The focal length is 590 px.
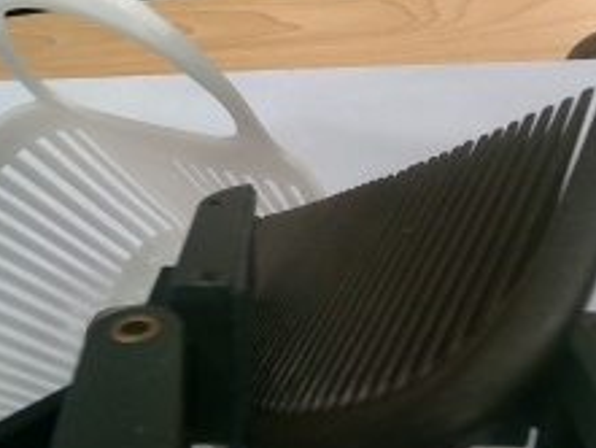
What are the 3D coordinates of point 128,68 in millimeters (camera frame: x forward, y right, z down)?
(395, -116, -106)

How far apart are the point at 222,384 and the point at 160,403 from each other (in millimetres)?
18

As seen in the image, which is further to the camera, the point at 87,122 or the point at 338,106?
the point at 338,106

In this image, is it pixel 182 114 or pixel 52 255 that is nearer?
pixel 52 255

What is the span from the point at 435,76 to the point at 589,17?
8.0 centimetres

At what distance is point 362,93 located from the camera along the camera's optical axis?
26.9cm

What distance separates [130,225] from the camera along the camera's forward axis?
0.760 ft

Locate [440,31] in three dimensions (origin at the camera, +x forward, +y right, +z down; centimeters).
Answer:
(30.0, 7.3, -9.9)

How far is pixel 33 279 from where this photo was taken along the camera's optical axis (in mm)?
215

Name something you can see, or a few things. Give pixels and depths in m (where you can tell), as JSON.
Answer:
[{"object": "comb", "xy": [427, 290]}, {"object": "basket", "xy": [22, 249], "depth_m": 0.212}]

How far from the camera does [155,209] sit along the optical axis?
22.6 centimetres

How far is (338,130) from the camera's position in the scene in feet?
0.861

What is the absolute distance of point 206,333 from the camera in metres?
0.076

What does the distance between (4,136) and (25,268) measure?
0.049 meters

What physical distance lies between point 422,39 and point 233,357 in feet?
0.861

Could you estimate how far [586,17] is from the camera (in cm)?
26.9

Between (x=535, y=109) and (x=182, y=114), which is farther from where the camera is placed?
(x=182, y=114)

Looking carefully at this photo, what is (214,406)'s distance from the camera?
78mm
